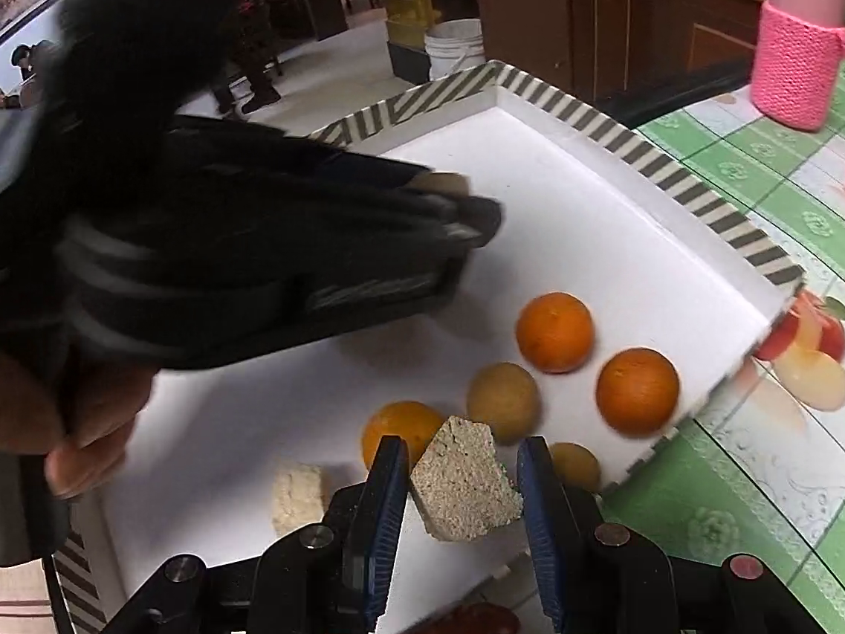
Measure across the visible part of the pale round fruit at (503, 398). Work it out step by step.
Actual size ≈ 2.7 cm
Edge pixels: (475, 374), (534, 426)
Apparent size = √((534 − 475)² + (426 − 374)²) = 79 px
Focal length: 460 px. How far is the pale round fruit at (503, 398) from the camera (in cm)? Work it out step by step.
Distance from the camera = focal length × actual size ÷ apparent size = 460 × 2.7 ÷ 79 = 15.7 cm
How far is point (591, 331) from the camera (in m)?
0.168
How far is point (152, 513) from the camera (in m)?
0.158
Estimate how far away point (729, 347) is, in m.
0.176
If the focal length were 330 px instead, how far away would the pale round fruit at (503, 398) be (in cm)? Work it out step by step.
Distance from the camera = focal length × actual size ÷ apparent size = 330 × 2.7 ÷ 79 = 11.3 cm
